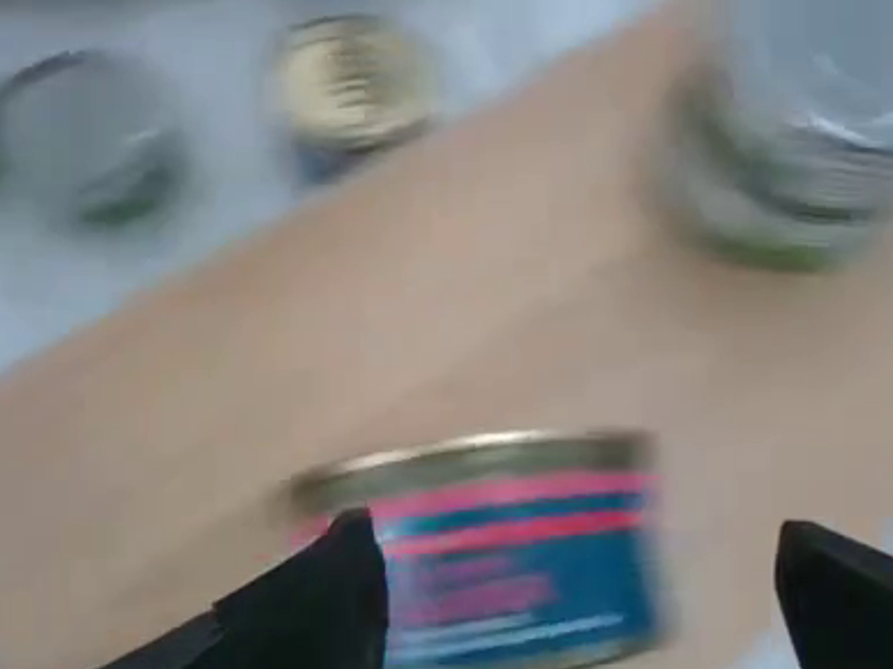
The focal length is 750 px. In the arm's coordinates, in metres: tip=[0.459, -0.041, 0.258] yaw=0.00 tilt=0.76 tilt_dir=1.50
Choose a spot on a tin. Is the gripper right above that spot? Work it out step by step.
Tin: pixel (508, 587)
Spot straight below the gripper: (552, 611)
Gap right in the picture ≈ -0.010 m
Gap up in the picture ≈ 0.005 m
Picture right, in the arm's axes = (cos(yaw), sin(yaw)) = (cos(0.00), sin(0.00)) = (1.000, 0.000)
Picture up, in the arm's axes = (-sin(yaw), cos(yaw)) = (0.000, 1.000)
Move = gap right · picture right + gap up · picture up = -0.010 · (1.000, 0.000) + 0.005 · (0.000, 1.000) = (-0.010, 0.005) m
New position = tip + move = (0.459, -0.041) + (-0.010, 0.005) = (0.449, -0.036) m
Length of the move = √((-0.010)² + 0.005²) = 0.011 m
Lined up (within 0.02 m)? 0.011 < 0.02, so yes
